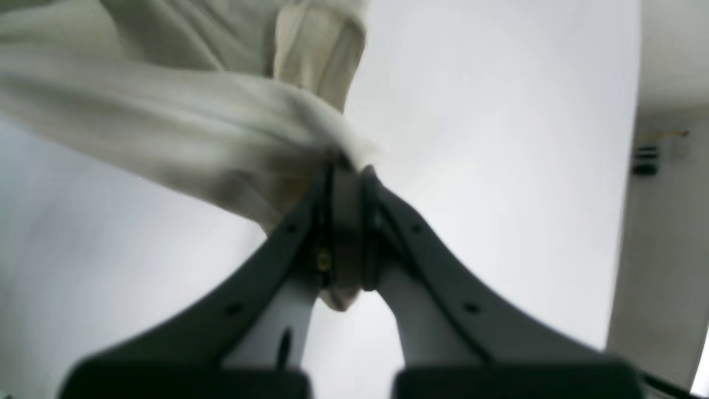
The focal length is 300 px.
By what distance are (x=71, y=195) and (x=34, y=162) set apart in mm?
33

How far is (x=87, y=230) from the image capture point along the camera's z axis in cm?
23.0

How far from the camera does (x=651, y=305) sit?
1.124 meters

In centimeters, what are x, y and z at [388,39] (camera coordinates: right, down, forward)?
(3.1, -15.1, 28.6)

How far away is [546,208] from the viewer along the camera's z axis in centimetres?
33.9

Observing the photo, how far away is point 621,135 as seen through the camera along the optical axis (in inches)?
14.49

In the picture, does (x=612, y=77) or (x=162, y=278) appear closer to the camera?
(x=162, y=278)

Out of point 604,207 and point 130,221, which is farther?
point 604,207

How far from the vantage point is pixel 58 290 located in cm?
22.7

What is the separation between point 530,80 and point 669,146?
121.6 centimetres

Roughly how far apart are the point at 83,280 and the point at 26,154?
100 millimetres

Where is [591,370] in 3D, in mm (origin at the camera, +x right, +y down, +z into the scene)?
(30, 22, 38)

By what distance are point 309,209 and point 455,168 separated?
244 mm

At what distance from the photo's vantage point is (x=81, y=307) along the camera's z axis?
231mm

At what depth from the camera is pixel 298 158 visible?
13.8cm

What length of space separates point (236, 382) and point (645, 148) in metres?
1.605

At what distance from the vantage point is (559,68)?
1.113 feet

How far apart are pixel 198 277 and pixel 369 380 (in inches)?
7.18

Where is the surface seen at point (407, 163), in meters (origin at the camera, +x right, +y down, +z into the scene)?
(0.051, -0.036, 0.294)

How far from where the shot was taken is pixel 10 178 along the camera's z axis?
21.7cm
